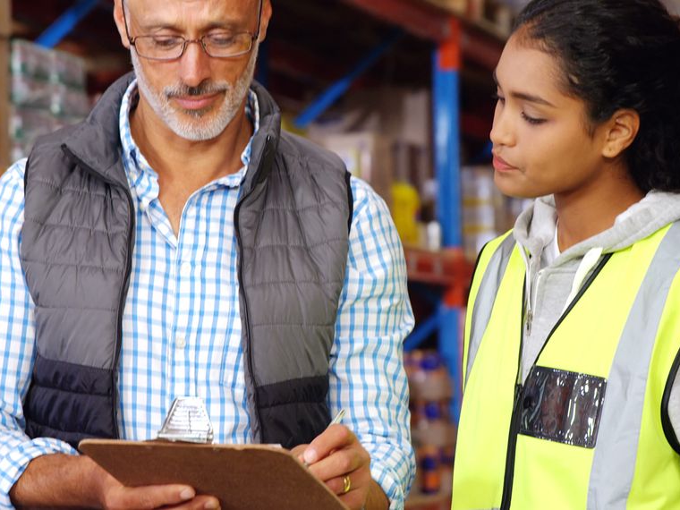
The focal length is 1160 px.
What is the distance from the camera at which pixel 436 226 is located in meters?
4.34

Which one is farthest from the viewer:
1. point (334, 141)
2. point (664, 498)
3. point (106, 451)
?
point (334, 141)

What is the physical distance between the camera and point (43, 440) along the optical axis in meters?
1.71

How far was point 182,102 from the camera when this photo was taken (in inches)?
70.8

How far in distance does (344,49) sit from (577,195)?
12.0 feet

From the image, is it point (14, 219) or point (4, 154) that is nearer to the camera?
point (14, 219)

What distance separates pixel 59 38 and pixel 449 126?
4.92 feet

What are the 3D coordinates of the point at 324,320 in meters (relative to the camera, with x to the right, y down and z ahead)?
(-0.02, 0.10, 1.80)

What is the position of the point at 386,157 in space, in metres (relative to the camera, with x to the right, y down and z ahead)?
(0.17, -0.35, 4.20)

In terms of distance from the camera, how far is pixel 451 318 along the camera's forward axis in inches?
176

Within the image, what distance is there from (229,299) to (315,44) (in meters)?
3.58

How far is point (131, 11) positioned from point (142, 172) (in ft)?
0.83

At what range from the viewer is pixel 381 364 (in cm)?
187

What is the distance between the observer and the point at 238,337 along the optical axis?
1.79 meters

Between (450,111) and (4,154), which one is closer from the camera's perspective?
(4,154)

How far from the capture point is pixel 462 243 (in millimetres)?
4619

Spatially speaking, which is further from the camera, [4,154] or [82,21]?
[82,21]

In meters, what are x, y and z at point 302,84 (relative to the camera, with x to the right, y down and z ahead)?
(-0.18, -0.82, 5.59)

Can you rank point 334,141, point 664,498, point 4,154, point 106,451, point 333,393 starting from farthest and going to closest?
point 334,141, point 4,154, point 333,393, point 664,498, point 106,451

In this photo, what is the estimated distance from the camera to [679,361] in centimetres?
159

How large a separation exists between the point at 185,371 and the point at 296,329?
0.18 meters

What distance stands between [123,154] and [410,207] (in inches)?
95.6

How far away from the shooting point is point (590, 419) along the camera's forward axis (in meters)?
1.65
